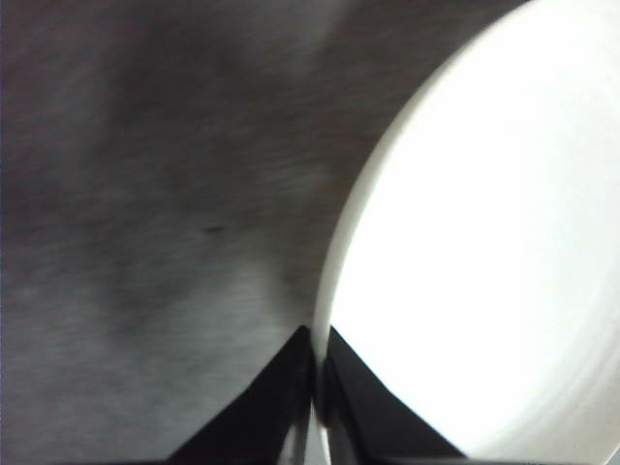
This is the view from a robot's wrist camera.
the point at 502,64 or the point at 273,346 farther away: the point at 273,346
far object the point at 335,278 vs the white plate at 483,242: the white plate at 483,242
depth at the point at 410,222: 14.3 cm
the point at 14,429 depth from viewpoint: 12.5 cm
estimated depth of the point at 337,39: 13.6 cm
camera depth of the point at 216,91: 12.3 cm
